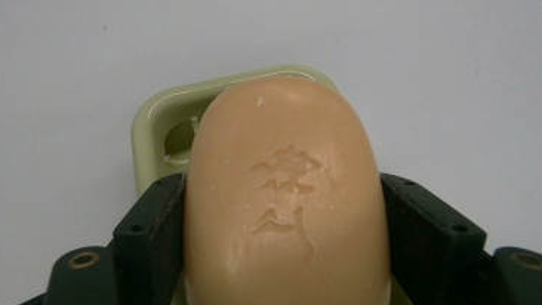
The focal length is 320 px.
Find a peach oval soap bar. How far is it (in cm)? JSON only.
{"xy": [288, 276], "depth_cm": 7.2}
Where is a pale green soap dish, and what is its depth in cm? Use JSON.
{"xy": [169, 114], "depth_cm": 12.9}
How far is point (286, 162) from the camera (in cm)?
7.9
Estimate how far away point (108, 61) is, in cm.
17.8
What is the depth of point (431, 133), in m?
0.157
